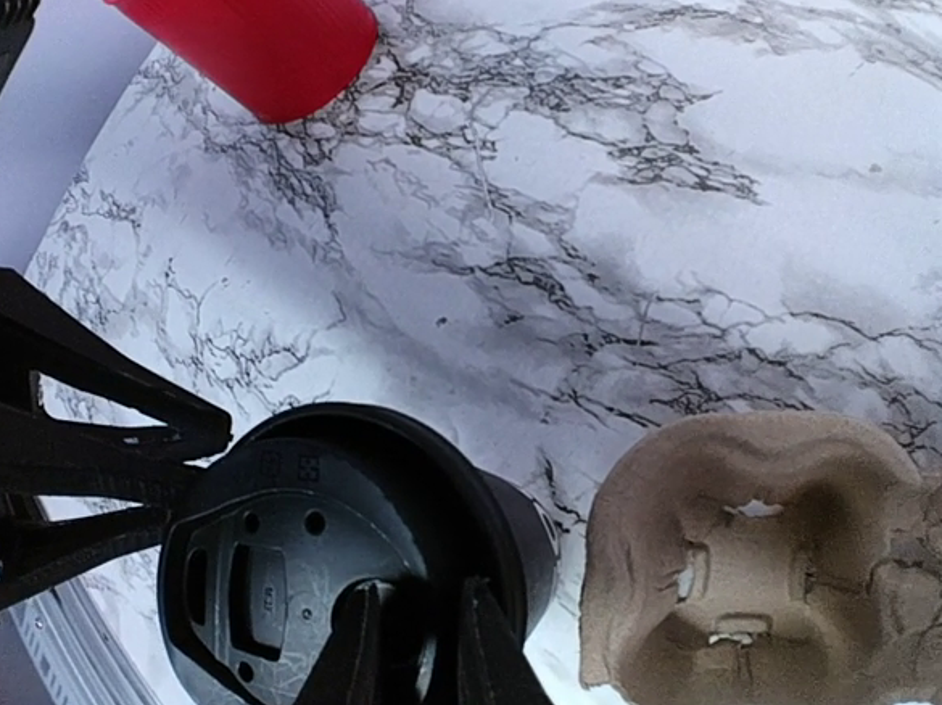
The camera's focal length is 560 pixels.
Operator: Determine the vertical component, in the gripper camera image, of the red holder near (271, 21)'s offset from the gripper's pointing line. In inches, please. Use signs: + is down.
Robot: -4.8
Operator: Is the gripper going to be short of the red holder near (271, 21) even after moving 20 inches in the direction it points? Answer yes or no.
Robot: No.
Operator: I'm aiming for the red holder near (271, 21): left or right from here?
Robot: left
